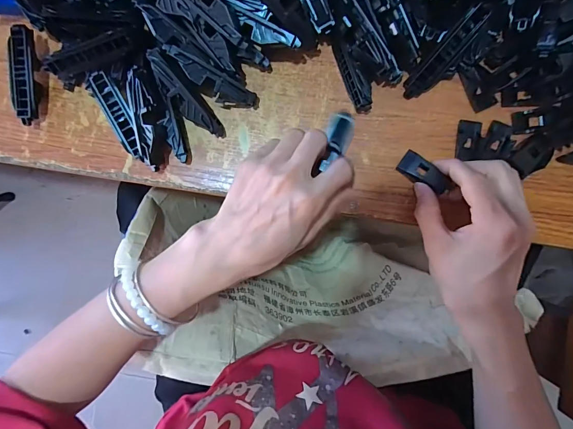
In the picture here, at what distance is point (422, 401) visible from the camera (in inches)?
14.57

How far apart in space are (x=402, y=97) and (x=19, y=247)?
1044mm

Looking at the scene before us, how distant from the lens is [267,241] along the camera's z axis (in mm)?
233

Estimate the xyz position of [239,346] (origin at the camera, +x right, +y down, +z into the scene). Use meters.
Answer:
(-0.049, 0.134, 0.346)

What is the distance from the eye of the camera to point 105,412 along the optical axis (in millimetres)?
894

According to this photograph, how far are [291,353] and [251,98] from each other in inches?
8.93

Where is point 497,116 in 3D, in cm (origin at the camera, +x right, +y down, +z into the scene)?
(17.8, -8.4, 29.1)

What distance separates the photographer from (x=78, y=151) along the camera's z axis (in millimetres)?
291

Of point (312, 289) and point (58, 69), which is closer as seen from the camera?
point (58, 69)

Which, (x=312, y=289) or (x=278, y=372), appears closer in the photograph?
(x=278, y=372)

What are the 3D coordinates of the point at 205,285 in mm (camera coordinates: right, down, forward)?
(-59, 51, 242)

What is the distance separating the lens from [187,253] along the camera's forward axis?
243 mm

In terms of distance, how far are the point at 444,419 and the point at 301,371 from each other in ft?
0.561

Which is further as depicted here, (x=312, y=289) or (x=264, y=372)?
(x=312, y=289)

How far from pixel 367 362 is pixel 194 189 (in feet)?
0.812

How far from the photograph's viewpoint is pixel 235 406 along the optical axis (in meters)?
0.251

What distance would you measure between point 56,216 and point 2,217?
133mm

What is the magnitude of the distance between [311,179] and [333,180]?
15 mm

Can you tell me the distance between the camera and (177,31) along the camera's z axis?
0.265 m

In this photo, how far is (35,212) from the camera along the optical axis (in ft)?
2.890

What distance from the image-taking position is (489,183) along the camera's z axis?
248 millimetres
